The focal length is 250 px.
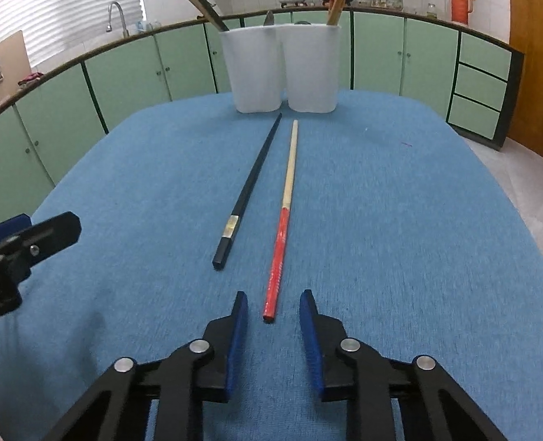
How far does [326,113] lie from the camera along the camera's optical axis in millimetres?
311

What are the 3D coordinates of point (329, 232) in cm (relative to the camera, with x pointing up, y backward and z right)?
(-0.8, -16.2, 3.8)

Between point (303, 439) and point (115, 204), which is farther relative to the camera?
point (115, 204)

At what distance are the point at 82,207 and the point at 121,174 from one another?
0.202ft

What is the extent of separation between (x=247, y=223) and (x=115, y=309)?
108 mm

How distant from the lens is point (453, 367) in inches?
3.40

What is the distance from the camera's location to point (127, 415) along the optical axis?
0.044m

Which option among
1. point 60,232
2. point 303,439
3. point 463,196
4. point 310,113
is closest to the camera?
point 303,439

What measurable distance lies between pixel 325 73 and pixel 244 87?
107 millimetres

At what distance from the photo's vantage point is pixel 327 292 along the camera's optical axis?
13.1 centimetres

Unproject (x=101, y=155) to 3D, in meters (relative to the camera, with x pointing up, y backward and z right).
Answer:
(0.105, -0.319, -0.263)

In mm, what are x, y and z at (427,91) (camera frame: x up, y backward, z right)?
(891, -1305, 1049)

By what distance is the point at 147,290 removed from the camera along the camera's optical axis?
141 mm

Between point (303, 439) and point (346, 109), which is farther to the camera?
point (346, 109)

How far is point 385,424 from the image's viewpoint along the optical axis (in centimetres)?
4.1

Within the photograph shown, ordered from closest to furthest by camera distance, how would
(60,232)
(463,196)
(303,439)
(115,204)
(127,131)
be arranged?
(303,439) < (60,232) < (463,196) < (115,204) < (127,131)

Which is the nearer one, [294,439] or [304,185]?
[294,439]

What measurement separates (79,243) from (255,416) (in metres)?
0.203

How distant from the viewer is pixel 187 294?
138 mm

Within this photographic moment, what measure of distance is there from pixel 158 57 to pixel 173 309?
5.525 ft

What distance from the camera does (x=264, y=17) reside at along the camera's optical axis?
1.552 m

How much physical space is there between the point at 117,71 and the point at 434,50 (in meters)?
1.918

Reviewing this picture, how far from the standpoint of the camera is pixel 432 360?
6.1cm
